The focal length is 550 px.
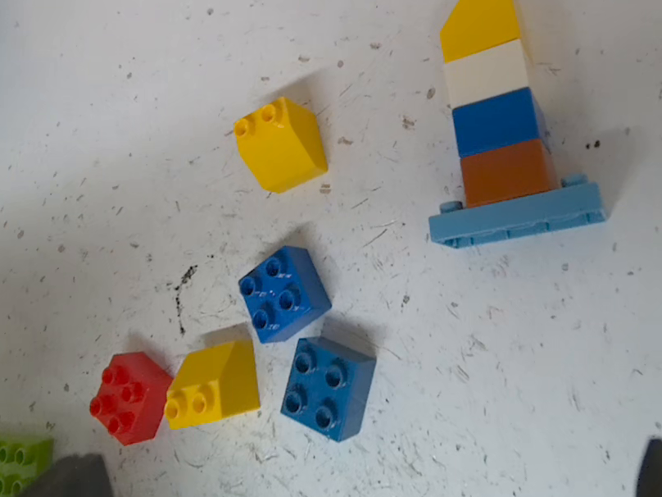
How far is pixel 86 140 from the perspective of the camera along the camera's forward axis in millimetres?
376

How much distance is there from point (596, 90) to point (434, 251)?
95mm

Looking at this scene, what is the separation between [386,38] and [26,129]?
0.286 m

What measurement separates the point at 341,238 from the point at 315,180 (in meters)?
0.032

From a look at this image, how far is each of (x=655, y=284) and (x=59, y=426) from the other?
0.333m

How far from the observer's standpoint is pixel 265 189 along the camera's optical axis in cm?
28.5

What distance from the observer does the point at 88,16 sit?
1.284 ft

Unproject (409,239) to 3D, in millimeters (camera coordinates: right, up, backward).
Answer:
(38, 5, -257)

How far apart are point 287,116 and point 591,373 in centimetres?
16.6

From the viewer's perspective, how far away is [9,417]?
14.91 inches

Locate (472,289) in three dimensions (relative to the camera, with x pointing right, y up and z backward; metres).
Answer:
(0.062, -0.015, -0.240)

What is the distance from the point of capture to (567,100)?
0.746 ft

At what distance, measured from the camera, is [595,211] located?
18.8 centimetres

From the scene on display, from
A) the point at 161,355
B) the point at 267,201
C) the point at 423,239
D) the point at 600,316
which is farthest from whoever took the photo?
the point at 161,355

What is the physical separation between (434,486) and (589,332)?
0.088 meters

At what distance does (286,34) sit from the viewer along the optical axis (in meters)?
0.304

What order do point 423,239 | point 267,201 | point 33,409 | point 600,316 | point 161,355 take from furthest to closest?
point 33,409, point 161,355, point 267,201, point 423,239, point 600,316

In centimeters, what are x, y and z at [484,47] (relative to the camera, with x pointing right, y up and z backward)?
(6.3, 7.6, -21.2)

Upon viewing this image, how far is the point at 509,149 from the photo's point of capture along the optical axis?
0.204 m

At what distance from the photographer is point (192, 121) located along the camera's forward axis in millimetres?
330

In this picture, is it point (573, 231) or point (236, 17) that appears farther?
point (236, 17)

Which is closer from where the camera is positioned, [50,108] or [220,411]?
[220,411]

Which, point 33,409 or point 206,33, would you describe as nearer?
point 206,33
